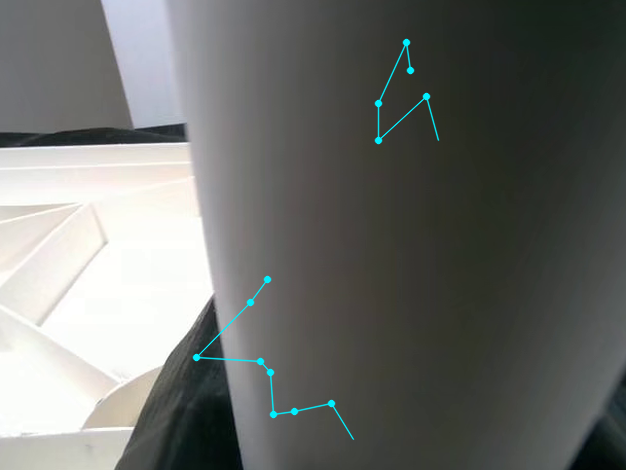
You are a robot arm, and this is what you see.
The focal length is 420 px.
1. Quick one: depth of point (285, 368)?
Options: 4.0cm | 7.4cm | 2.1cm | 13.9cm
7.4cm
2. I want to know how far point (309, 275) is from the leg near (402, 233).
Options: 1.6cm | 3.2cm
1.6cm
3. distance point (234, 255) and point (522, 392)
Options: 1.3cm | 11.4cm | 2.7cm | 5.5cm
5.5cm
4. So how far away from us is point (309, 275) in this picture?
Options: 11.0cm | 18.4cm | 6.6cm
6.6cm
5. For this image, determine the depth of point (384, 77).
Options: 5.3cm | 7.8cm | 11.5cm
5.3cm
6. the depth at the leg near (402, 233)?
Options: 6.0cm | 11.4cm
6.0cm
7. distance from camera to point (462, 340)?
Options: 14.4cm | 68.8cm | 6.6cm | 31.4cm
6.6cm
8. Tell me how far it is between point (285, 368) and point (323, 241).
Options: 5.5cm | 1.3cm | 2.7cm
2.7cm
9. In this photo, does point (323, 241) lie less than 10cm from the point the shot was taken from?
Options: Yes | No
Yes
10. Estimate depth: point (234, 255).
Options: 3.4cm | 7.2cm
7.2cm
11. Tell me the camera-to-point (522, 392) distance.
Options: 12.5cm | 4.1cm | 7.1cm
7.1cm
